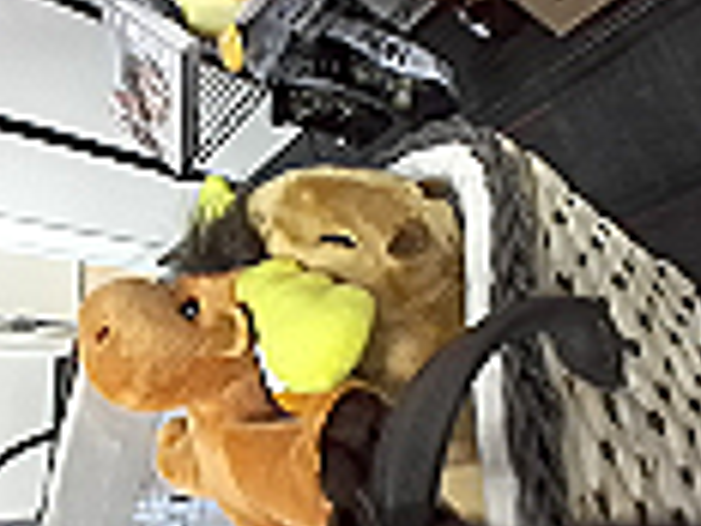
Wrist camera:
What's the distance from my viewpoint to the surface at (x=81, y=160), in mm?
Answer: 1676 mm
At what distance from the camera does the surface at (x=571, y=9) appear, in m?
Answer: 0.933 m
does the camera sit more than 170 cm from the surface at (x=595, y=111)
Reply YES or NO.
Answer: NO
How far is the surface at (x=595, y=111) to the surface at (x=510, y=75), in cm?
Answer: 26.3 cm
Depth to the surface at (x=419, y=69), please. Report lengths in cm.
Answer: 107.6 cm
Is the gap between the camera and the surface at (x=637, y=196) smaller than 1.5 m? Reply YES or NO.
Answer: YES
